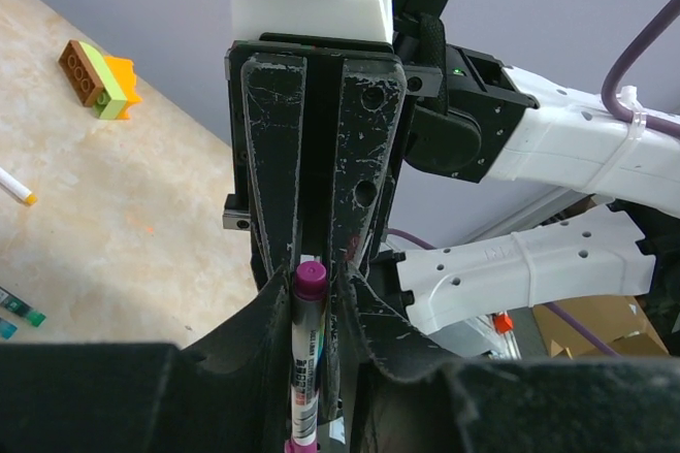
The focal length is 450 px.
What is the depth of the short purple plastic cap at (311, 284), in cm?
13.8
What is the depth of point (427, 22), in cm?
21.8
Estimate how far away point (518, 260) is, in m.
0.366
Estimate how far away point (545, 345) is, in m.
3.571
